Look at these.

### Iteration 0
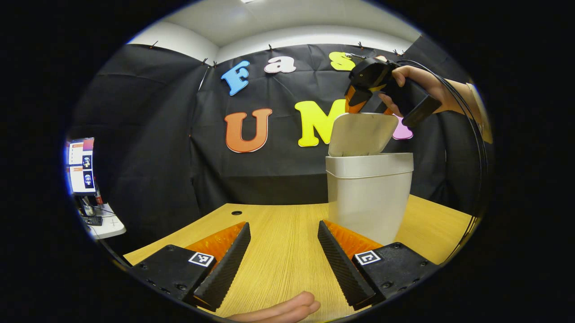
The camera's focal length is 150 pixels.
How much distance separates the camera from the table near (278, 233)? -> Around 41.1 cm

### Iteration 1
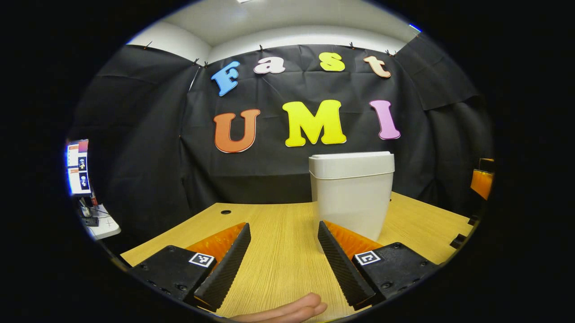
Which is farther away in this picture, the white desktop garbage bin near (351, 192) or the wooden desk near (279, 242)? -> The wooden desk
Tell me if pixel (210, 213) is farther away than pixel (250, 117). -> No
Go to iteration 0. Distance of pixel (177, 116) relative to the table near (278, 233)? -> Around 88.9 cm
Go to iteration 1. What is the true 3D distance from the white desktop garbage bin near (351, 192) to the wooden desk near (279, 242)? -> Around 26.7 cm
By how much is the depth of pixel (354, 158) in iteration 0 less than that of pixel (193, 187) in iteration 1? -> 52.7 cm
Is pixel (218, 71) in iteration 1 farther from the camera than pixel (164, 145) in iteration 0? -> Yes
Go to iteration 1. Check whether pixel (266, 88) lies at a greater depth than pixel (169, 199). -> Yes
